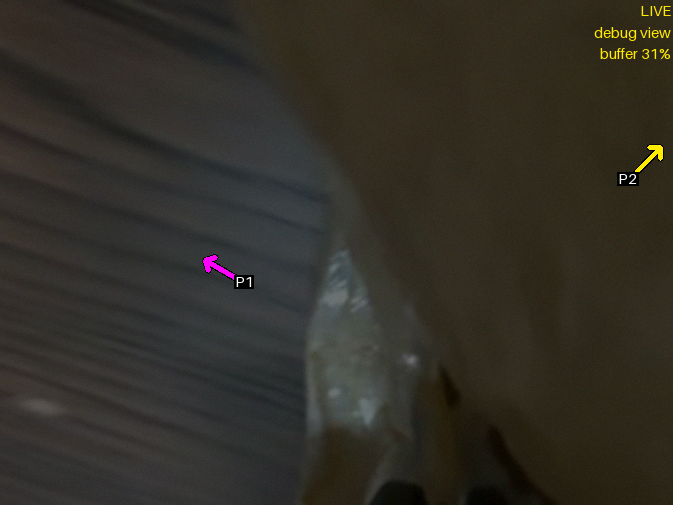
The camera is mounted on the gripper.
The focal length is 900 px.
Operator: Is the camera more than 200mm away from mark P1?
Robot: no
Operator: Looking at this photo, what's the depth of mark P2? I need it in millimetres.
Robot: 81mm
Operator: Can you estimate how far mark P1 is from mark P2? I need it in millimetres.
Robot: 51mm
